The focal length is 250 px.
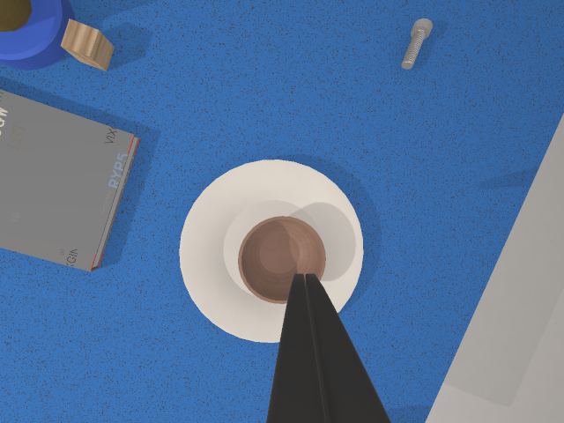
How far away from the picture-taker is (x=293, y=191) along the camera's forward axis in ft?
0.85

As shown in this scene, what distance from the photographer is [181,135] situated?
0.829ft

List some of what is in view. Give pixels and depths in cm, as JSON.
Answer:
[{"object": "cube", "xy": [87, 45], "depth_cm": 21.8}, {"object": "bowl", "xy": [279, 256], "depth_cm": 26.0}, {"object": "bolt", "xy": [415, 42], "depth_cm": 26.1}, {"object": "plate", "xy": [241, 211], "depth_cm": 25.8}, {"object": "book", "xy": [59, 181], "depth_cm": 23.0}]

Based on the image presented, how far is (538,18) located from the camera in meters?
0.29

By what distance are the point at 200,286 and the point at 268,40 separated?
10.17 inches

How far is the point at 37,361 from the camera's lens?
0.808ft

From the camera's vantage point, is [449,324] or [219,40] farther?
[449,324]

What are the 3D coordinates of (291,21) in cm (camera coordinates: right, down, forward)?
(1.0, -19.7, 26.0)

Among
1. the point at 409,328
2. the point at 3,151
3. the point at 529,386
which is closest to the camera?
the point at 3,151

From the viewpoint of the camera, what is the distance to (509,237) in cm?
118.1

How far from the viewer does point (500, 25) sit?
0.937 feet

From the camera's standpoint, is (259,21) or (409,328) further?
(409,328)

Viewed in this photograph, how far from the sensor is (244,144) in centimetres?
26.0

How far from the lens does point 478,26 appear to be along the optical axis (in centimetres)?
28.3

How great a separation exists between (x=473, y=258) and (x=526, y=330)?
142.2cm

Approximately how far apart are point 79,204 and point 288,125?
214mm

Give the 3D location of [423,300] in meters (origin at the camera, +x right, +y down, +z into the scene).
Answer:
(0.163, 0.103, 0.289)

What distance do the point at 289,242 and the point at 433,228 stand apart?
6.58 inches
